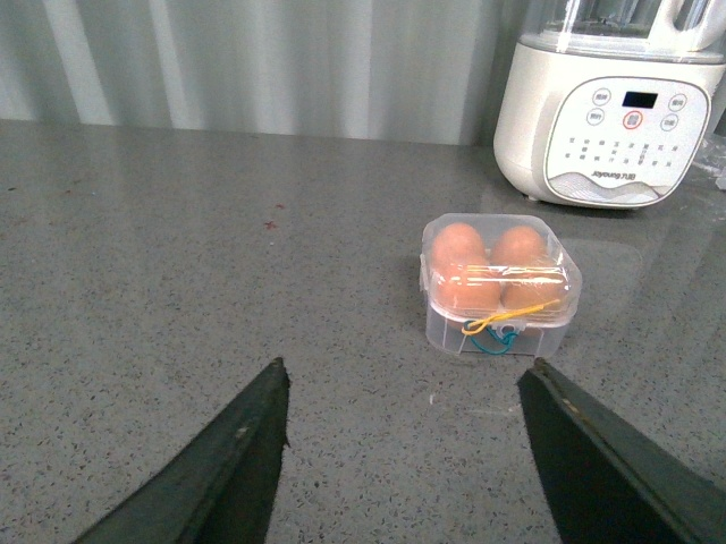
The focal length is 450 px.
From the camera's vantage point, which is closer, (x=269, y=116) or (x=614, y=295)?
(x=614, y=295)

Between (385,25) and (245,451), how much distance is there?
71.8 centimetres

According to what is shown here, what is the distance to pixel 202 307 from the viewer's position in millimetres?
341

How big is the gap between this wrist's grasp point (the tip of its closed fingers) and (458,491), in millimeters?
154

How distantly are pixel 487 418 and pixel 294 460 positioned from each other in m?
0.113

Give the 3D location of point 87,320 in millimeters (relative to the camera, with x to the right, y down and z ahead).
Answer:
(-197, 30, 323)

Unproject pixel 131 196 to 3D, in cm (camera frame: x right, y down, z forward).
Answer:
(-26.4, -9.4, 51.4)

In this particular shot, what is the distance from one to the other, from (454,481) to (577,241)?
333 mm

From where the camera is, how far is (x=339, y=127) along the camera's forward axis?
29.33 inches

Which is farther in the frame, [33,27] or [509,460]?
[33,27]

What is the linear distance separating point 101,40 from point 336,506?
30.39 inches

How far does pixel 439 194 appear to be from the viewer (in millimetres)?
565

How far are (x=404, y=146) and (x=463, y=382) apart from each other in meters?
0.541

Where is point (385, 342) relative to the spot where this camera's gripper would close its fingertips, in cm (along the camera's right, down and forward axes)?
(0.7, 2.3, 21.6)

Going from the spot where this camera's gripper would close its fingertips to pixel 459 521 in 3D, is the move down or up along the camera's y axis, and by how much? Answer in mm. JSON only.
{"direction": "down", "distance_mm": 93}

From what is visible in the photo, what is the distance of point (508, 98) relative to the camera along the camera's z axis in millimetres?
554

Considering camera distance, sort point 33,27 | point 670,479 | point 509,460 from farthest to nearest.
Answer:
point 33,27
point 509,460
point 670,479

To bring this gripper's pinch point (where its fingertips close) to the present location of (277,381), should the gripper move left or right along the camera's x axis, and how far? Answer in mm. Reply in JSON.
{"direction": "left", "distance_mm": 26}

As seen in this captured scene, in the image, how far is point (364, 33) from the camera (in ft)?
2.202

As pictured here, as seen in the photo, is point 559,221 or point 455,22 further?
point 455,22

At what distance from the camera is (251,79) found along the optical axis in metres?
0.711

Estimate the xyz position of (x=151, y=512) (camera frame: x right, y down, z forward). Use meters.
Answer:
(-0.028, 0.031, 0.059)

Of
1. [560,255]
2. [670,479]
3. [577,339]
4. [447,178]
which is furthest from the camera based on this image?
[447,178]

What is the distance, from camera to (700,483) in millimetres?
65

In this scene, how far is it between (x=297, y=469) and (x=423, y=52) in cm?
64.2

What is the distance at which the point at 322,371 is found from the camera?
0.291 metres

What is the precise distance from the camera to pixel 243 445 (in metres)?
0.071
